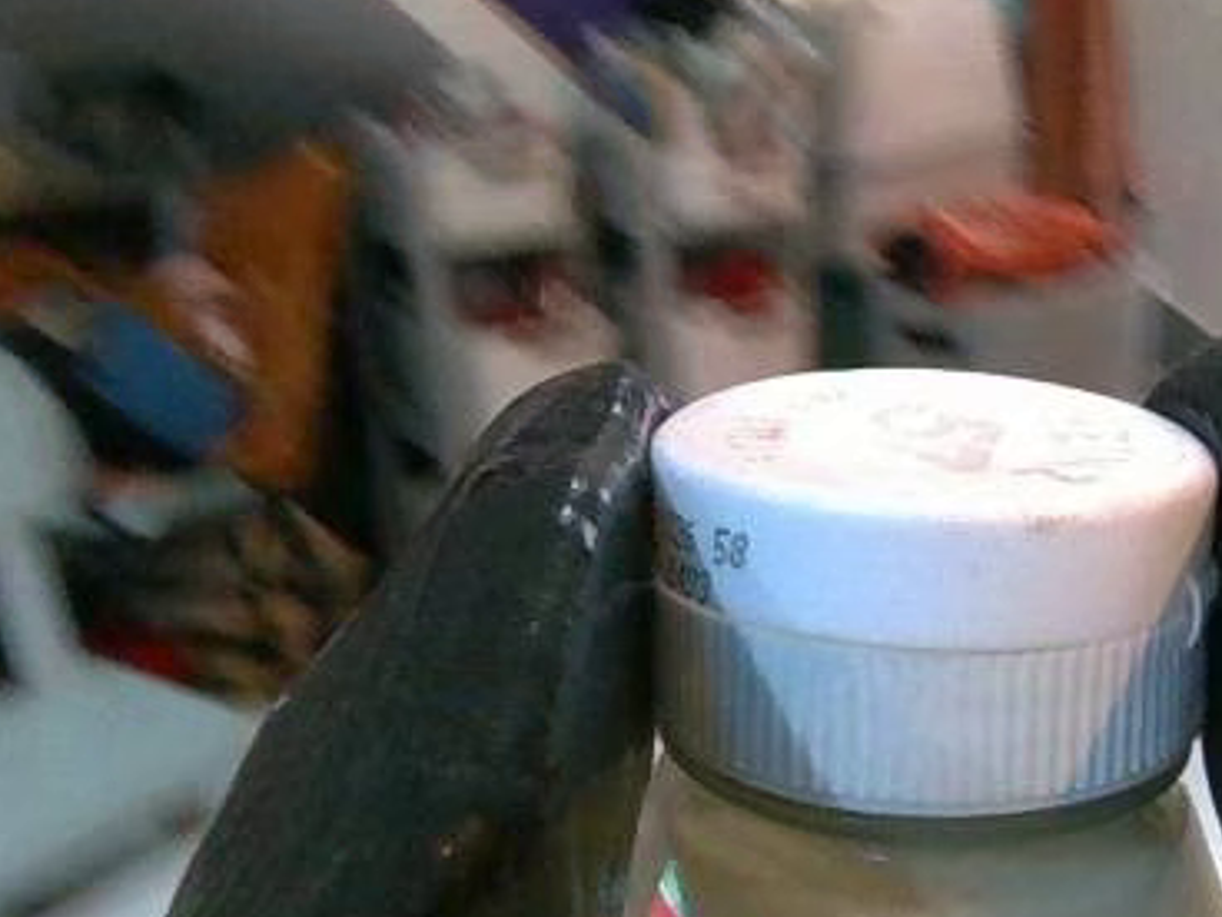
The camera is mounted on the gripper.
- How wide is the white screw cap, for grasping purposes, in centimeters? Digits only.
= 3.3
